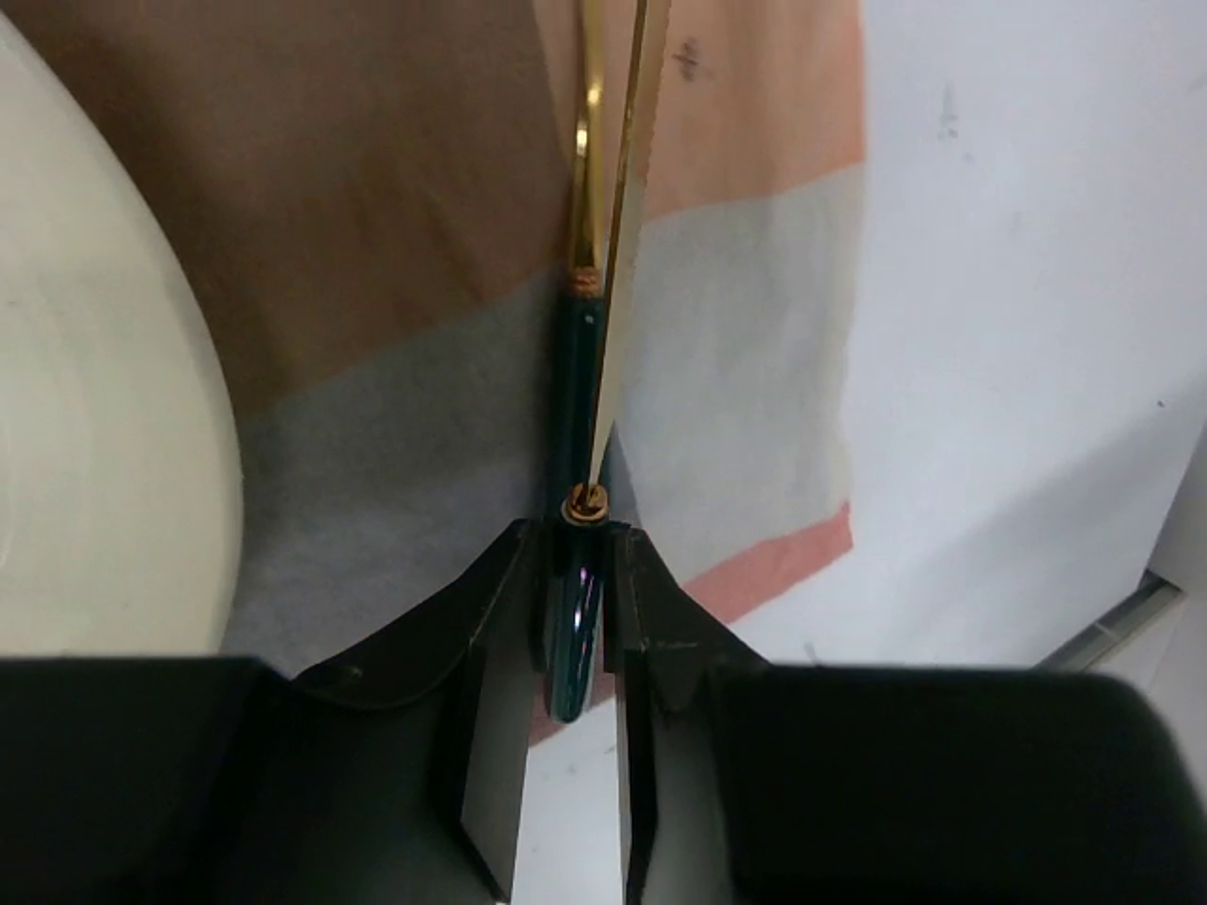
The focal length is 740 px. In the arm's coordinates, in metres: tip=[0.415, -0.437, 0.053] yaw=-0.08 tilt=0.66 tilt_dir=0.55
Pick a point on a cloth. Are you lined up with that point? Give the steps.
Cloth: pixel (349, 168)
Where the gripper would land if lowered straight down: (559, 527)
Gap right in the image ≈ -0.028 m
Gap up in the image ≈ 0.071 m
Image right, in the arm's axes = (cos(yaw), sin(yaw)) = (cos(-0.08), sin(-0.08)) = (0.997, -0.080)
Image up, in the arm's axes = (-sin(yaw), cos(yaw)) = (0.080, 0.997)
Move = gap right × image right + gap up × image up = -0.028 × (0.997, -0.080) + 0.071 × (0.080, 0.997) = (-0.022, 0.073) m
Target = tip + move = (0.415, -0.437) + (-0.022, 0.073) = (0.393, -0.364) m
Length of the move = √((-0.022)² + 0.073²) = 0.076 m
Lined up (within 0.02 m)? 0.076 ≥ 0.02, so no
